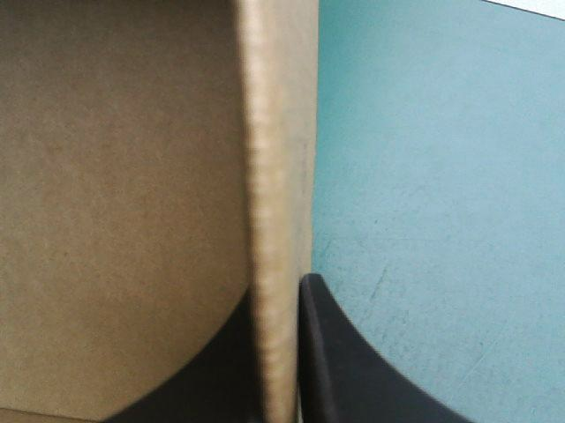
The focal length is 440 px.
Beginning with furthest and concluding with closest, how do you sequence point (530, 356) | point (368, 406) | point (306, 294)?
point (530, 356)
point (306, 294)
point (368, 406)

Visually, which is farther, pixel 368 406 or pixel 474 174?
pixel 474 174

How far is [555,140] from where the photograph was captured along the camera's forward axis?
1.196 feet

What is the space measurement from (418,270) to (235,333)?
27.7cm

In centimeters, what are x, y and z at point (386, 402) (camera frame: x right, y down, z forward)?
(1.5, 3.1, 6.5)

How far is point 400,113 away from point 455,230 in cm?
11.3

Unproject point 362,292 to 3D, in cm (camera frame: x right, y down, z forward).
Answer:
(6.2, 7.8, 33.4)

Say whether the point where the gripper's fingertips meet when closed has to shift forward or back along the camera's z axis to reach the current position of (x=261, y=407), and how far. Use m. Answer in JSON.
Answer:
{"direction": "back", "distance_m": 0.059}

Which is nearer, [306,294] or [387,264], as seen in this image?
[306,294]

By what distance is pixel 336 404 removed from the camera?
0.064 metres

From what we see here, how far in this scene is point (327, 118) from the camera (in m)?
0.391

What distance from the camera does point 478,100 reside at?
38.4 cm

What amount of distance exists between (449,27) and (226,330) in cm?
40.6

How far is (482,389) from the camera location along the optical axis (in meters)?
0.303

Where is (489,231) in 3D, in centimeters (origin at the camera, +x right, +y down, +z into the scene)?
(16.2, 3.2, 34.3)

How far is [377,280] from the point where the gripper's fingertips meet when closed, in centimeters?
22.9

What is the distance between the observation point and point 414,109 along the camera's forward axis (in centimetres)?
38.6

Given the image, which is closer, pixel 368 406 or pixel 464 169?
pixel 368 406

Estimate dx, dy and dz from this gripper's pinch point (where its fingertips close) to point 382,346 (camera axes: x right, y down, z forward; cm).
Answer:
(7.2, 8.1, 19.6)

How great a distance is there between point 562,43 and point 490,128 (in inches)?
4.33

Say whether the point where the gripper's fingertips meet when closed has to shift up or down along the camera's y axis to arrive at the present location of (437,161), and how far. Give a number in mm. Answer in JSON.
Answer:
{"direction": "up", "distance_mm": 57}

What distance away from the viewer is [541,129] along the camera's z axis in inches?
14.54

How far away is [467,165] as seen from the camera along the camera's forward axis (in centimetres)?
36.5

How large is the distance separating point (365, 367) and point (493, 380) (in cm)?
28.2

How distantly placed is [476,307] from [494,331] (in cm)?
2.0

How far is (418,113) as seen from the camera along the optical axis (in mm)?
385

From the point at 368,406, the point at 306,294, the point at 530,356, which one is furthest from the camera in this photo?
the point at 530,356
